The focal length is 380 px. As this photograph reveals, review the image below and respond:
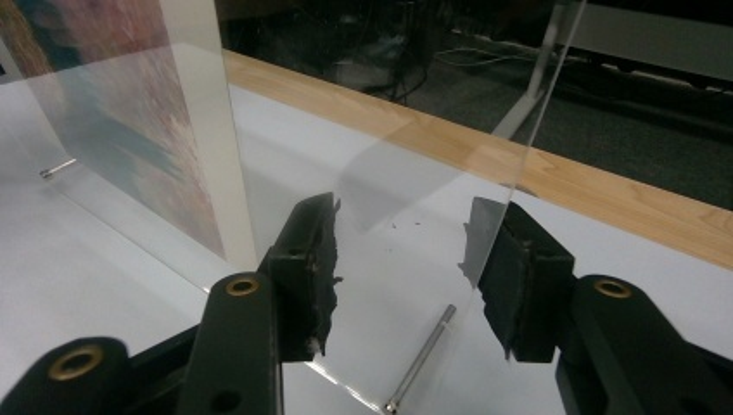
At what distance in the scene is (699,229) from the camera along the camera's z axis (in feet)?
0.949

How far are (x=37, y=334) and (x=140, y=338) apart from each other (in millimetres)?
60

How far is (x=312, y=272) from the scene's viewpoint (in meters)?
0.075

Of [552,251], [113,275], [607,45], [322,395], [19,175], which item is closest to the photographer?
[552,251]

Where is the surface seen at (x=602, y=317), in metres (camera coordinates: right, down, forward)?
(0.038, 0.018, 0.060)

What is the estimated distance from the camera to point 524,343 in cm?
7.8

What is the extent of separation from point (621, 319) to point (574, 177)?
1.019ft

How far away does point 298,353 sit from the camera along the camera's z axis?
7.9 centimetres

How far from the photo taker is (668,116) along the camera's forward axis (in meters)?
1.528

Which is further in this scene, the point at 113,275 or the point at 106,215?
the point at 106,215

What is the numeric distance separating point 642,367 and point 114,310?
0.840 ft

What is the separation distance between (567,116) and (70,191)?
65.73 inches

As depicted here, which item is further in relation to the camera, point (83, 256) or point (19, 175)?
point (19, 175)

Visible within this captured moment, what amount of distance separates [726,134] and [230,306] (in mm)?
1990

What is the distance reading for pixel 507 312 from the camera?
0.081m

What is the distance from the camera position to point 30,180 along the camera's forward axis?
11.99 inches

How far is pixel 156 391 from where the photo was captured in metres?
0.062

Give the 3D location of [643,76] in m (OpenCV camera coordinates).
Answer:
(1.268, -0.593, 1.699)

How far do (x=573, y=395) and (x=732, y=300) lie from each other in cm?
24.4

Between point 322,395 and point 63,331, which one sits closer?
point 322,395

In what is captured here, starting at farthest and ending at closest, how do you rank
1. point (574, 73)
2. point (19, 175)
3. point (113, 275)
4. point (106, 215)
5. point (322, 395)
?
point (574, 73) → point (19, 175) → point (106, 215) → point (113, 275) → point (322, 395)

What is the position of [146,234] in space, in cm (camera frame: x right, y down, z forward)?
(-15.5, 1.9, 26.3)

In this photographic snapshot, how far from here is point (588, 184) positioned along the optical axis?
1.068 ft
